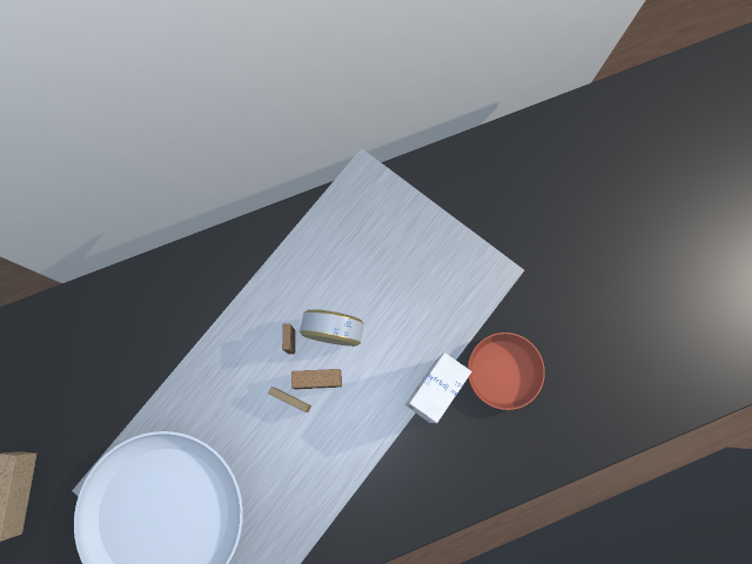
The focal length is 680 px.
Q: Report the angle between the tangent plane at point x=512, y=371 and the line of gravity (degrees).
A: 90
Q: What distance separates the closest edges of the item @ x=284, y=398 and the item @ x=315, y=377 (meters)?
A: 0.010
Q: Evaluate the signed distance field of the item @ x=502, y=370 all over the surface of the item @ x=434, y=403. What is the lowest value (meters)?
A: 0.007
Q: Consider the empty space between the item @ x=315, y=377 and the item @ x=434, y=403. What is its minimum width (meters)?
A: 0.092
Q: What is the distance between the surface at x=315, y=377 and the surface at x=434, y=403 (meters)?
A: 0.171
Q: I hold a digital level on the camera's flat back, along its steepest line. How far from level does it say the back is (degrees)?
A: 11
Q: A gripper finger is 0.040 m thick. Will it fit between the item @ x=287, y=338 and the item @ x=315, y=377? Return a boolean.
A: false
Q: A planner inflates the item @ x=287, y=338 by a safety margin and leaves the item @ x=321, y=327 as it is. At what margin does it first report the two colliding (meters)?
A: 0.010
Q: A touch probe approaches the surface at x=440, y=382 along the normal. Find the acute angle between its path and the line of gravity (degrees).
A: 0
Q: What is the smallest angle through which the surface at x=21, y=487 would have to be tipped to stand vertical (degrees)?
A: 0
